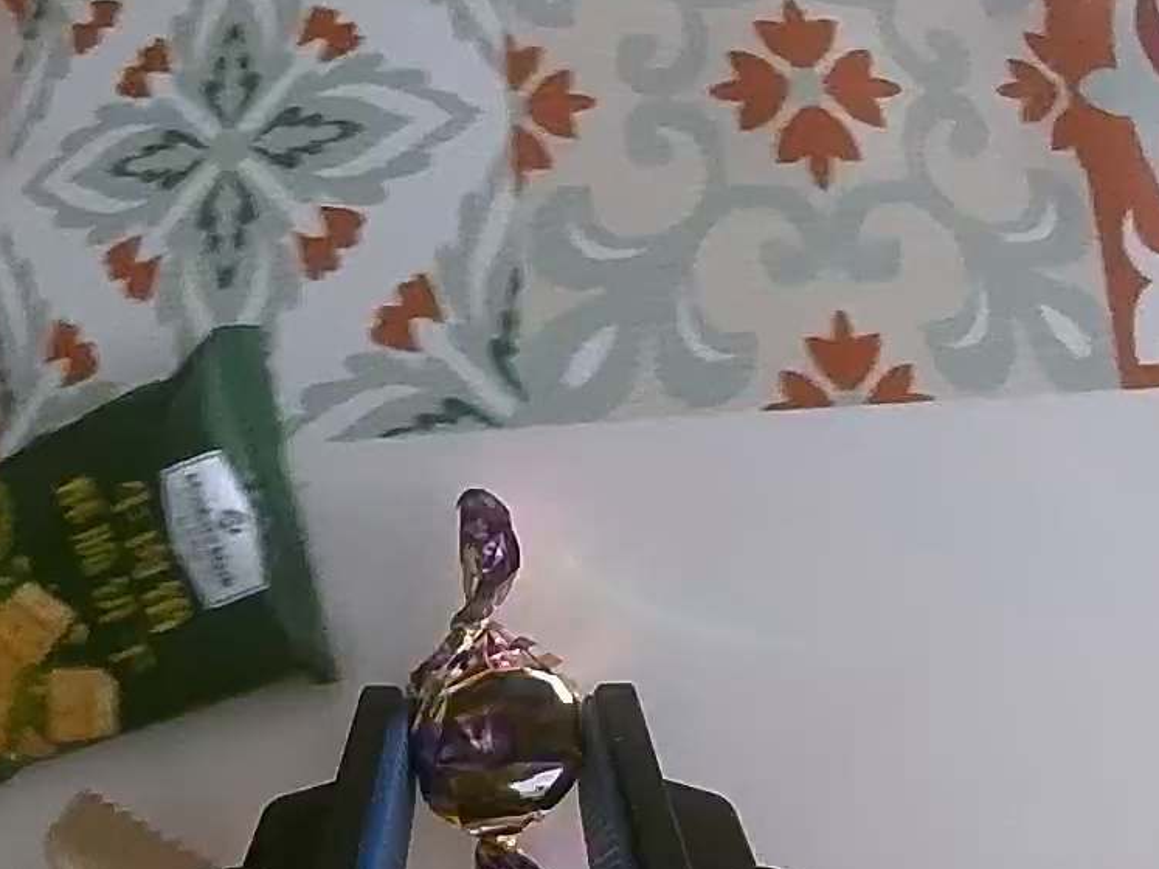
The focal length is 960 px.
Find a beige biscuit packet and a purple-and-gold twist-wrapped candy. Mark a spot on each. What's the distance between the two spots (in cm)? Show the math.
Beige biscuit packet: at (107, 855), depth ≈ 11.3 cm
Purple-and-gold twist-wrapped candy: at (495, 716), depth ≈ 10.7 cm
Gap in the image plane ≈ 5.7 cm
Depth gap = 11.3 − 10.7 = 0.6 cm
Total distance = √(gap in the image plane² + depth gap²) = √(5.7² + 0.6²) = 5.7 cm
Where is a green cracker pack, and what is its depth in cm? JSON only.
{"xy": [107, 582], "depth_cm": 12.8}
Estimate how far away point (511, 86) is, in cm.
13.8
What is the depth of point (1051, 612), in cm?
12.2
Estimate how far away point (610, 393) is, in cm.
13.3
